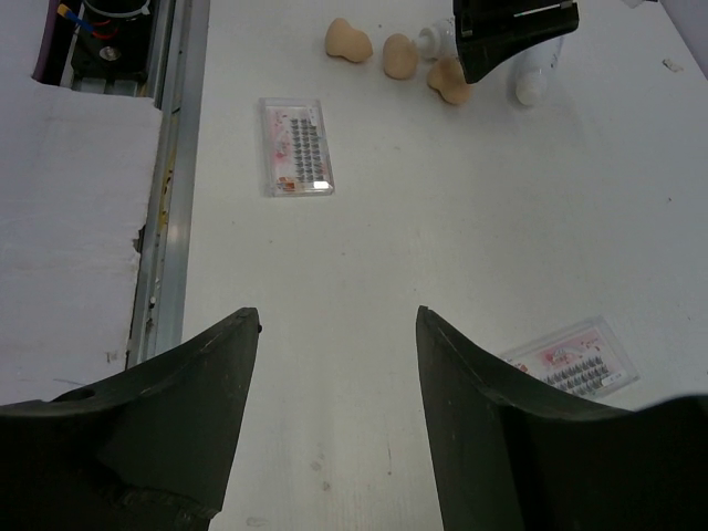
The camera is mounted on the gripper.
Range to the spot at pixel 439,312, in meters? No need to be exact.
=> The spot at pixel 439,312 sits about 0.39 m away.
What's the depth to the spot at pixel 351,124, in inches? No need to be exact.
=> 18 in or so.
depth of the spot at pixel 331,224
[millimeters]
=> The spot at pixel 331,224 sits about 406 mm away.
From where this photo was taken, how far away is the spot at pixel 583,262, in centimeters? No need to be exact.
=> Around 44 cm.
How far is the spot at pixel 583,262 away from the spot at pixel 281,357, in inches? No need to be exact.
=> 13 in
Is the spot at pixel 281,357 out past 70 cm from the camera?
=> no
